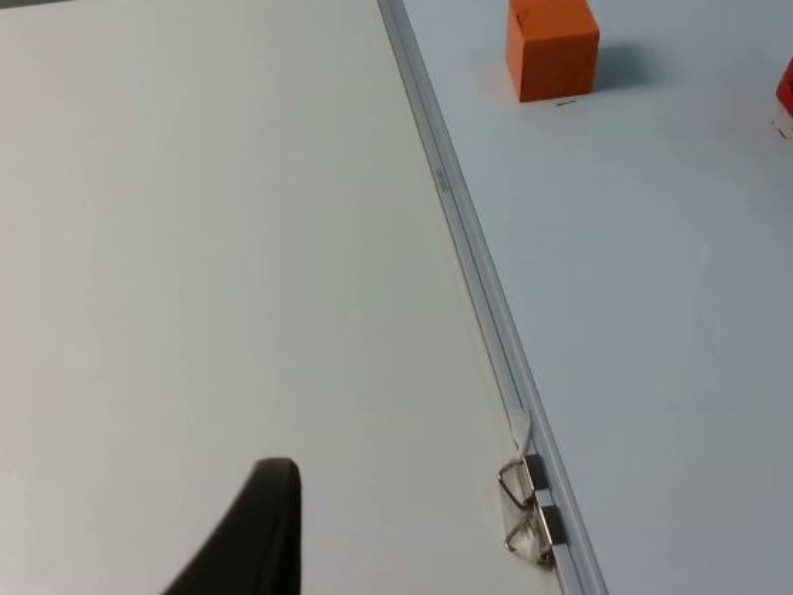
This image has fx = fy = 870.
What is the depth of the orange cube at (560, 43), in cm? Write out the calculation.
Real span ≈ 6.1 cm
Endpoints: (507, 51), (599, 39)
Span in pixels = √((599 − 507)² + (51 − 39)²) = 93 px
Distance from the camera = focal length × real span / span in pixels = 870 × 6.1 / 93 = 57.1 cm
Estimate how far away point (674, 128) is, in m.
0.58
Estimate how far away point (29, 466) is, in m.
0.45
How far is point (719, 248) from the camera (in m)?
0.51
